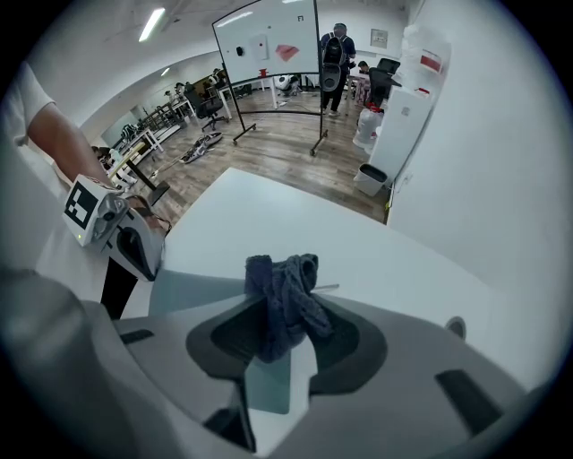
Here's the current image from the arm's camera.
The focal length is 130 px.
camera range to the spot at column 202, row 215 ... 9 inches
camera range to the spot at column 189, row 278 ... 6 inches
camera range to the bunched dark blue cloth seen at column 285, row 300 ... 4 inches
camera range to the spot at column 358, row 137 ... 54 inches
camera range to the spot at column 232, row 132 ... 80 inches
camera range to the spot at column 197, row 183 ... 58 inches
